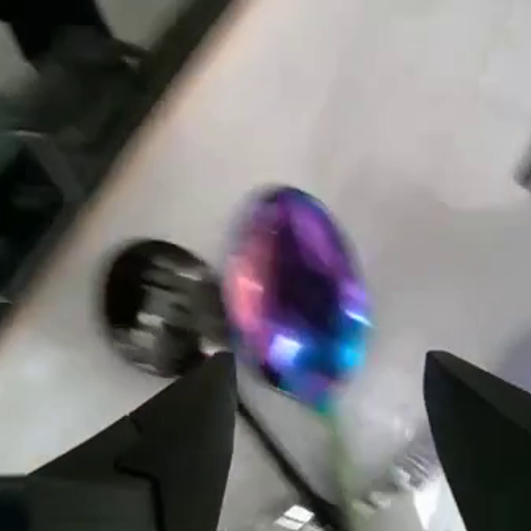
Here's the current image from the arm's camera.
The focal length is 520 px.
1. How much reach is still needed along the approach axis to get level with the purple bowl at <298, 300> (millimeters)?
17 mm
